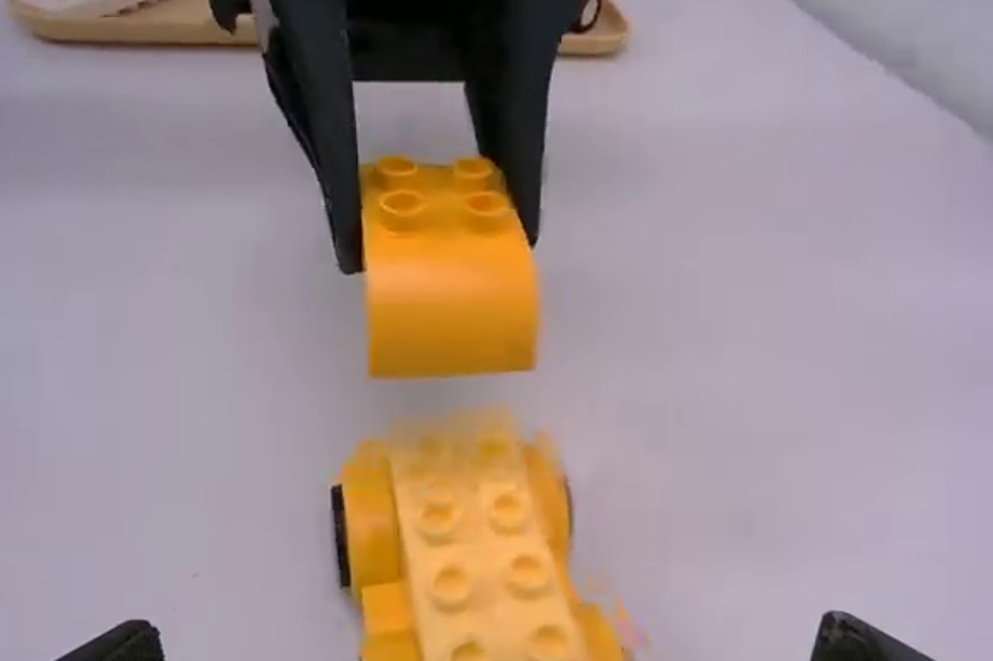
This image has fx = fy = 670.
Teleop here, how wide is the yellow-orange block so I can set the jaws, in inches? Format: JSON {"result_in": 1.2}
